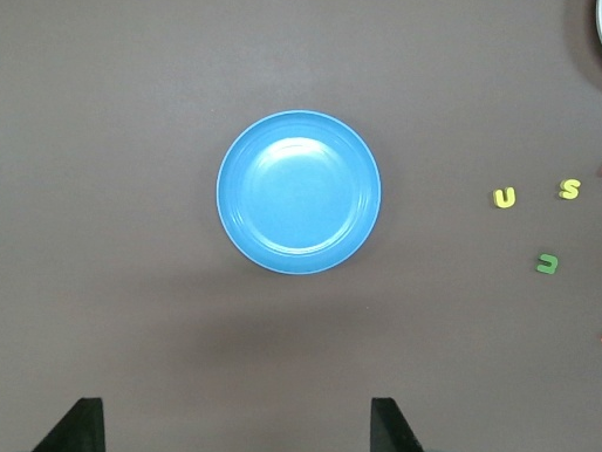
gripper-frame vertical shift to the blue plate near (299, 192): Up: 8.0 cm.
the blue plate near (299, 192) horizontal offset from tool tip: Right: 4.9 cm.
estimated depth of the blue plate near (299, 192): 56.3 cm.
